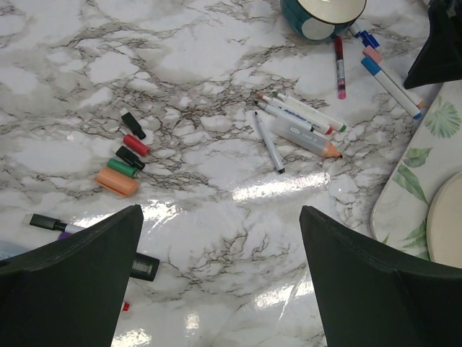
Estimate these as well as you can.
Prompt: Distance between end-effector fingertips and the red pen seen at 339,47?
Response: roughly 14.9 inches

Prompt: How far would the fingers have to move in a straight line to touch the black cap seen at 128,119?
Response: roughly 8.9 inches

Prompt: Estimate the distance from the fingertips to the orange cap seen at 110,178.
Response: roughly 7.8 inches

